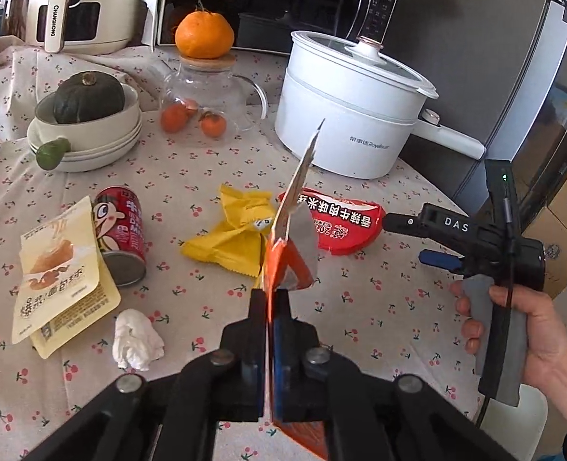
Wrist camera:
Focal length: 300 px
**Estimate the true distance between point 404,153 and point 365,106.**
Close to 45.1 cm.

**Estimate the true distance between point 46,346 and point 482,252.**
Close to 35.5 cm.

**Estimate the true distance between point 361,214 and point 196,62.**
Close to 29.0 cm.

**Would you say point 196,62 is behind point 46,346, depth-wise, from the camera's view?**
Yes.

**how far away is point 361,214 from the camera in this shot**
32.3 cm.

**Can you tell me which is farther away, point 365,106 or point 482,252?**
Farther: point 365,106

